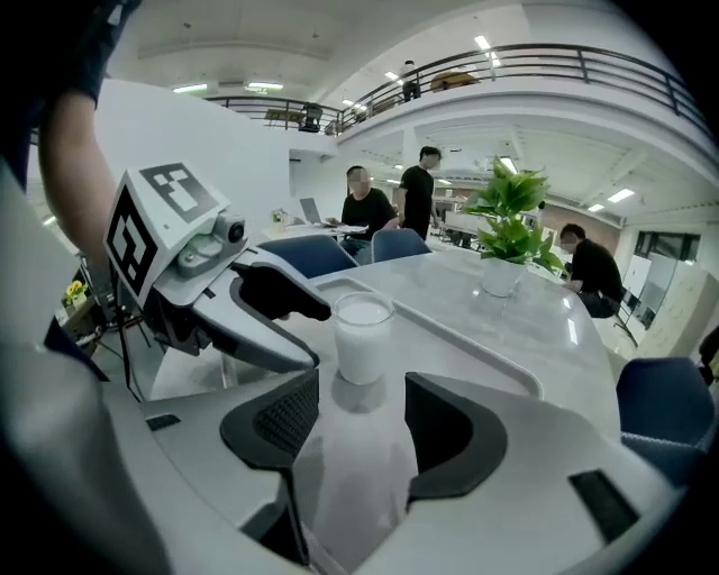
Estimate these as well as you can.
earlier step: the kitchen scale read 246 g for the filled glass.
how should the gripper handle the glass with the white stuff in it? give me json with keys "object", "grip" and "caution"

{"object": "clear glass with white contents", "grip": "close gently around the sides and keep it upright", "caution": "don't squeeze hard or tilt it, it could break or spill"}

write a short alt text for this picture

two grippers near a glass with white contents on a tray in a bright, open office.

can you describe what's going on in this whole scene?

a gripper is reaching toward a clear glass with something white in it on a tray, with a second gripper carrying a marker-covered cube off to the left. the tray is on a pale, shiny table with a potted green plant and dark blue chairs around it. behind that is a bright, open office with a few people in black shirts and a railed upper level.

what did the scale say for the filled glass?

it read 246 g

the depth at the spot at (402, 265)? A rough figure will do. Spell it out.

two feet

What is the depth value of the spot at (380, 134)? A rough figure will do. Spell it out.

nine feet

